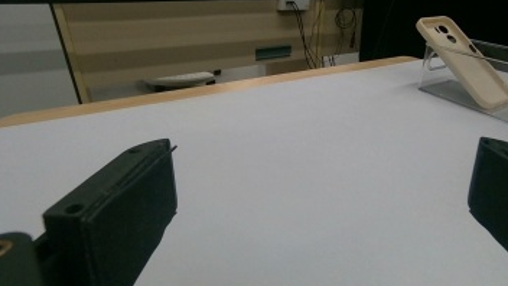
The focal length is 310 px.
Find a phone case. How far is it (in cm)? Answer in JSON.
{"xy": [492, 93], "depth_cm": 43.0}
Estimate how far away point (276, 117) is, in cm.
39.0
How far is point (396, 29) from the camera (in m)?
1.48
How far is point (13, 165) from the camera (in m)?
0.28
